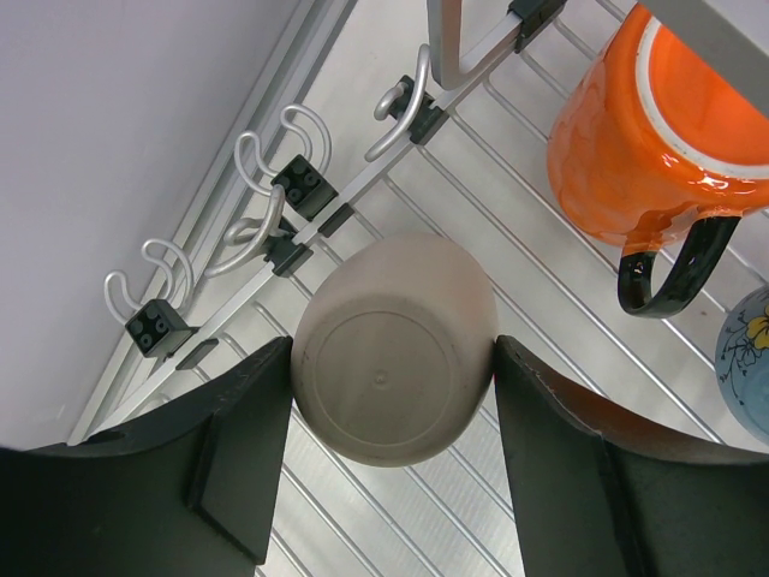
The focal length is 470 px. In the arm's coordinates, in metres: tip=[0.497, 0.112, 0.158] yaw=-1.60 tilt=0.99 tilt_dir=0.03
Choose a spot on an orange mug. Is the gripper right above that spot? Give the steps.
Orange mug: at (657, 149)
Where the gripper would land: (393, 349)
Gap right in the picture ~ 0.084 m
Gap up in the picture ~ 0.063 m
Picture right, in the arm's axes = (cos(yaw), sin(yaw)) = (cos(-1.60), sin(-1.60)) = (-0.029, -1.000)
Picture up, in the arm's axes = (-sin(yaw), cos(yaw)) = (1.000, -0.029)
Move = gap right * picture right + gap up * picture up = 0.084 * (-0.029, -1.000) + 0.063 * (1.000, -0.029) = (0.061, -0.086) m
New position = tip + move = (0.497, 0.112) + (0.061, -0.086) = (0.558, 0.026) m
Distance to move = sqrt(0.061**2 + (-0.086)**2) = 0.105 m
Lined up (within 0.02 m)? 0.105 >= 0.02, so no
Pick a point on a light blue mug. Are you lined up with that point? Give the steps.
Light blue mug: at (743, 337)
Where the gripper would land: (393, 349)
Gap right in the picture ~ 0.145 m
Gap up in the picture ~ 0.005 m
Picture right, in the arm's axes = (cos(yaw), sin(yaw)) = (cos(-1.60), sin(-1.60)) = (-0.029, -1.000)
Picture up, in the arm's axes = (-sin(yaw), cos(yaw)) = (1.000, -0.029)
Move = gap right * picture right + gap up * picture up = 0.145 * (-0.029, -1.000) + 0.005 * (1.000, -0.029) = (0.001, -0.145) m
New position = tip + move = (0.497, 0.112) + (0.001, -0.145) = (0.498, -0.033) m
Distance to move = sqrt(0.001**2 + (-0.145)**2) = 0.145 m
Lined up (within 0.02 m)? 0.145 >= 0.02, so no
